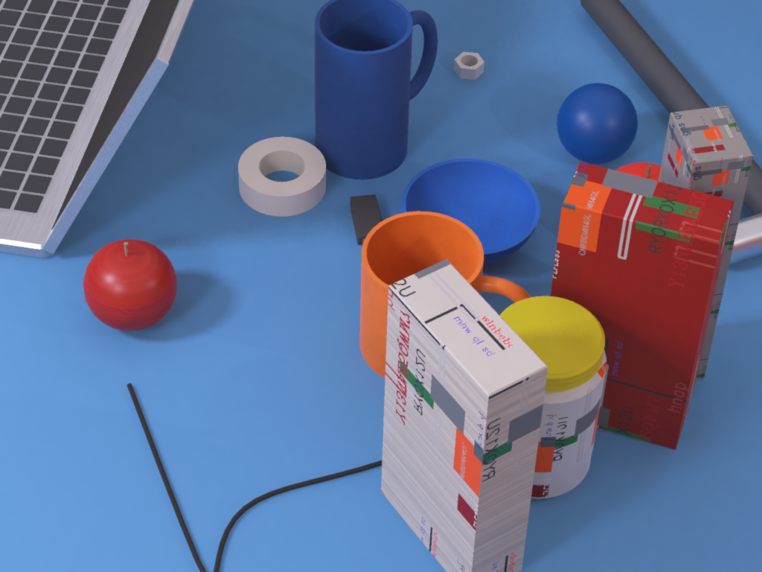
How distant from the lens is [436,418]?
1027mm

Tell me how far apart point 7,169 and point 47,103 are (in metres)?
0.072

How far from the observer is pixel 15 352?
1.213 metres

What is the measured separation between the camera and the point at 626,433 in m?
1.174

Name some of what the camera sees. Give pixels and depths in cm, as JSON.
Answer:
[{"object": "box", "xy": [642, 290], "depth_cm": 108.4}]

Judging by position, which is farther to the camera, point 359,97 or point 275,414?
point 359,97

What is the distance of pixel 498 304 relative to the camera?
1.252 metres

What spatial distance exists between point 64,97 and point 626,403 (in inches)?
18.87

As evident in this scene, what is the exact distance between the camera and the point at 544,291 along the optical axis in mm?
1261

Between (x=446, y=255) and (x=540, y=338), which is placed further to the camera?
(x=446, y=255)

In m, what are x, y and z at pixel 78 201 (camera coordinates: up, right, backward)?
(0.055, -0.195, -1.224)

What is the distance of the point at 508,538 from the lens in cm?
106.9

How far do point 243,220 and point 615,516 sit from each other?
341 mm

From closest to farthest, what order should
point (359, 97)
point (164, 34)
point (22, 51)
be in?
point (164, 34) < point (359, 97) < point (22, 51)

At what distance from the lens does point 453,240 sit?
3.933 feet

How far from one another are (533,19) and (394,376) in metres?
0.493

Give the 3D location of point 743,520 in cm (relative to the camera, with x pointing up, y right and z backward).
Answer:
(-14.0, 21.7, -113.3)

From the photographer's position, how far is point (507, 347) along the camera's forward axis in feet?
3.222
